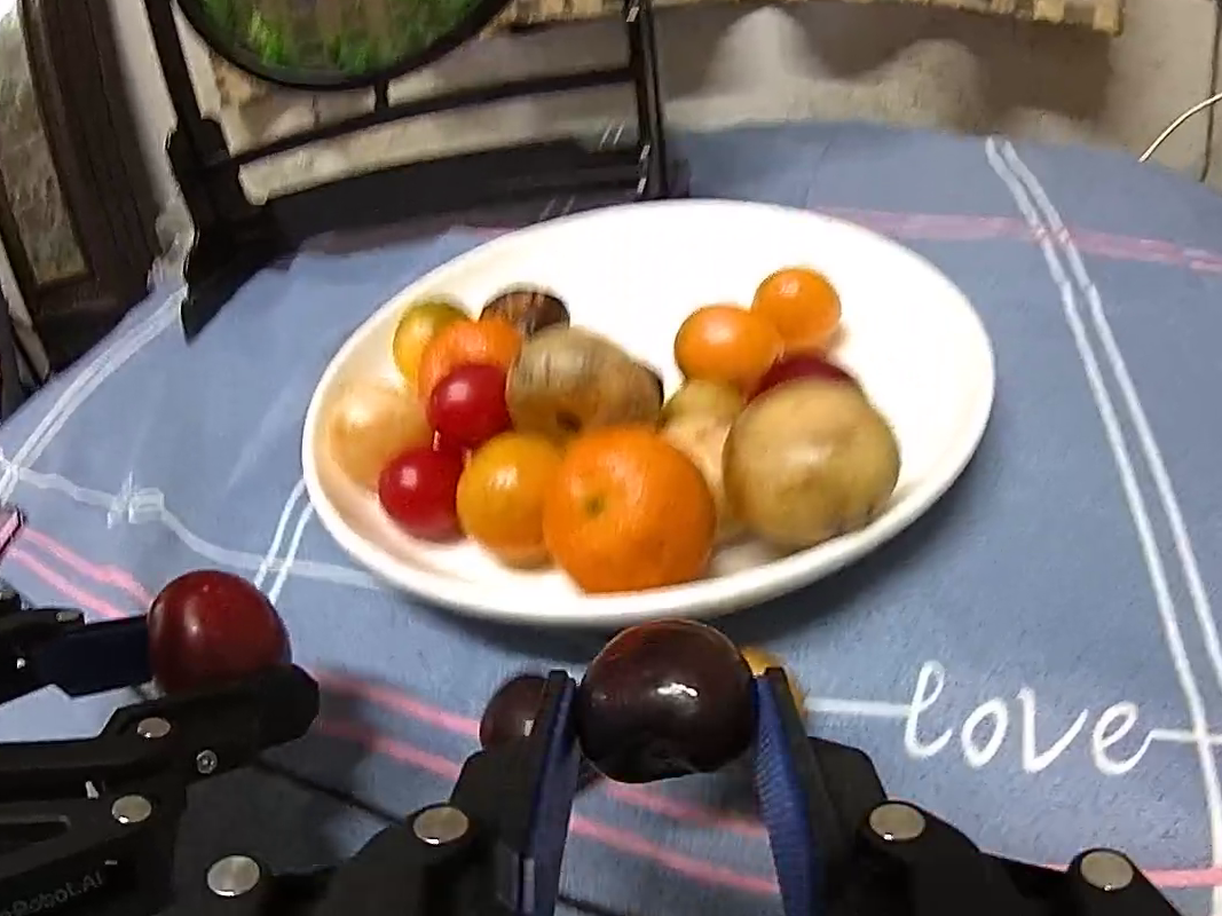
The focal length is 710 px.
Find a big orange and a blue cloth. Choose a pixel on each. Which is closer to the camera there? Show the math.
Big orange: at (631, 516), depth ≈ 16.3 cm
Blue cloth: at (1209, 522), depth ≈ 18.4 cm
Compare the depths: 16.3 < 18.4
Closer to the camera: big orange
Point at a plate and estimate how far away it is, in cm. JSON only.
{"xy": [631, 269], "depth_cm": 33.0}
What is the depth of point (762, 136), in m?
0.48
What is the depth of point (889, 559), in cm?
20.2
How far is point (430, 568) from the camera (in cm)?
20.6
